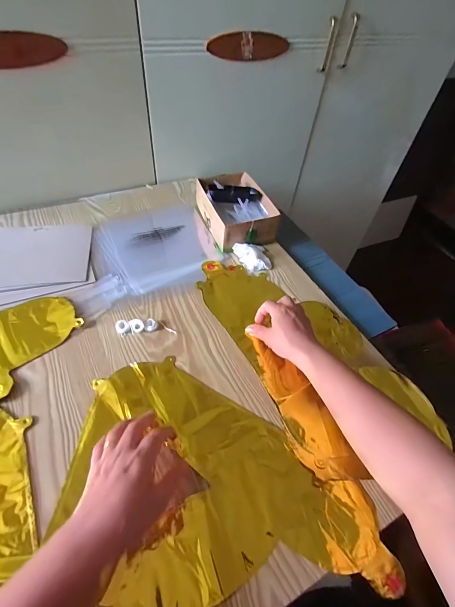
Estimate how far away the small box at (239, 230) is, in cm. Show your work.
Edge pixels: (198, 212), (279, 212)
Real span ≈ 17.9 cm
Span in the image = 279 - 198 = 81 px
Focal length ≈ 310 px
Distance from the camera = focal length · real span / span in the image = 310 · 17.9 / 81 = 68.5 cm
